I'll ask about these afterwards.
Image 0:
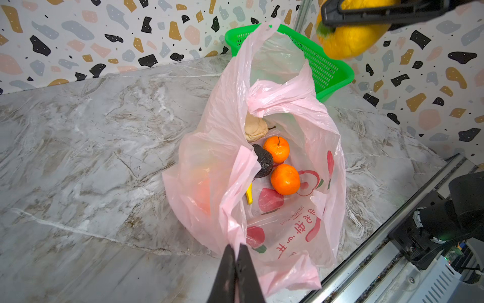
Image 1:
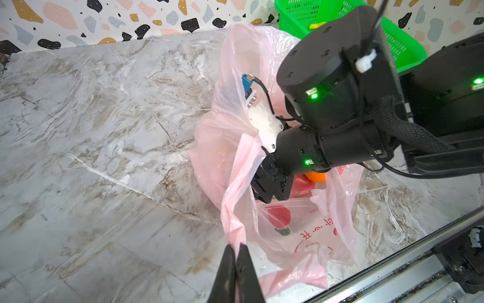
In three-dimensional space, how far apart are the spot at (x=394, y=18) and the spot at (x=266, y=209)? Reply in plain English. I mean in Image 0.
I'd say 30 cm.
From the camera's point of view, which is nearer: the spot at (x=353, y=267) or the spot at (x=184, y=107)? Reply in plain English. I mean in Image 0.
The spot at (x=353, y=267).
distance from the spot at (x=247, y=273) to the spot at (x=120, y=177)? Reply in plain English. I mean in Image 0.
Estimated: 38 cm.
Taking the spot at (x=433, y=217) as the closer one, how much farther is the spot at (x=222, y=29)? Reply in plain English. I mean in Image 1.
About 26 cm further away.
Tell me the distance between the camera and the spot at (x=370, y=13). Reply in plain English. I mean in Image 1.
Around 11 cm.
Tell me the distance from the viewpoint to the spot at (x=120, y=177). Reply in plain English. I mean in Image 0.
Close to 36 cm.
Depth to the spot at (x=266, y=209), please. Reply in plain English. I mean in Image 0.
Estimated at 35 cm.
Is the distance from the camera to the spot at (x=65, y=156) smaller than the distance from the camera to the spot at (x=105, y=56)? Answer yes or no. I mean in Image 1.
Yes.
